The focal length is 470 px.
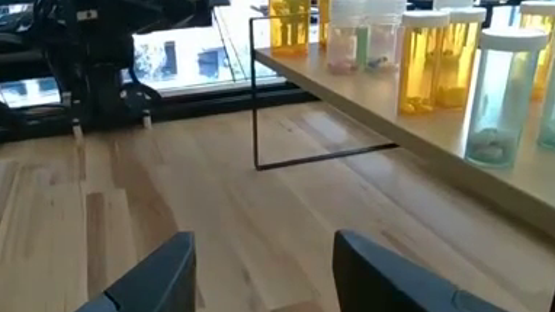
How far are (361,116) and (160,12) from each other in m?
0.334

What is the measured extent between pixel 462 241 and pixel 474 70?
0.634 ft

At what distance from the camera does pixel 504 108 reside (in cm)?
22.3

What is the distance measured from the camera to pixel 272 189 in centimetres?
52.8

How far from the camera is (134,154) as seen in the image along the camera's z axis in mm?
620

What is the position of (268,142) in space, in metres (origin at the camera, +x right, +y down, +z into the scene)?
(-0.014, -0.018, 0.655)

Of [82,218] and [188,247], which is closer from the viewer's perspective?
[188,247]

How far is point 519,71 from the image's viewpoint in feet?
0.704

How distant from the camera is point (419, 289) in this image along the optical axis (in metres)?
0.077

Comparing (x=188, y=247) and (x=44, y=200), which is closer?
(x=188, y=247)

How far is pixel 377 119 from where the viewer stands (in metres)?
0.311

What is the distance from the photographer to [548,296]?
37.0 cm

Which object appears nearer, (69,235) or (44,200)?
(69,235)

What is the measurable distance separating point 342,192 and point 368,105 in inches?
8.21

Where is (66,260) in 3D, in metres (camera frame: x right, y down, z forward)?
(-0.189, 0.093, 0.399)

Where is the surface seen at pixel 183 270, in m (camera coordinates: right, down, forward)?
(-0.017, 0.021, 0.083)

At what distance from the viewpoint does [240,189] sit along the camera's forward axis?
0.528 m

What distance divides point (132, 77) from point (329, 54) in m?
0.430

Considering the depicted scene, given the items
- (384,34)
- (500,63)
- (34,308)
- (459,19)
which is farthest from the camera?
(384,34)

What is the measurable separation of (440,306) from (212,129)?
0.651 metres

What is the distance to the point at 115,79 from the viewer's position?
2.301ft

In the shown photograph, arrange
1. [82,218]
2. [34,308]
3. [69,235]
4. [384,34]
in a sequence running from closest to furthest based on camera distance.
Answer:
[34,308] → [384,34] → [69,235] → [82,218]

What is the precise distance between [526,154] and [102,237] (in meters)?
0.355
